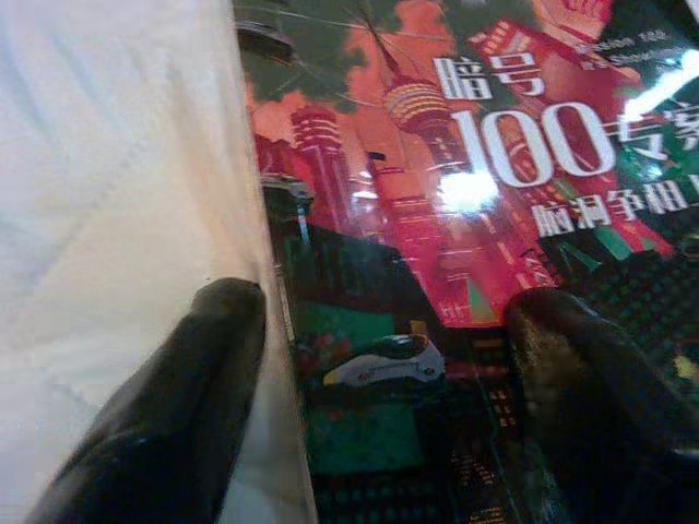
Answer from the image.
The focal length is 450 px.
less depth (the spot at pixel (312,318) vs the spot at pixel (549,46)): spot at pixel (312,318)
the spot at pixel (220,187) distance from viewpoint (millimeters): 107
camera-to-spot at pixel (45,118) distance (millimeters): 110
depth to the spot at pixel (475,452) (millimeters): 89
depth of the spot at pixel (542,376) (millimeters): 88
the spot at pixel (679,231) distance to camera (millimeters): 114
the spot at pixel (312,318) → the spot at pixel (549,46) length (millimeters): 104
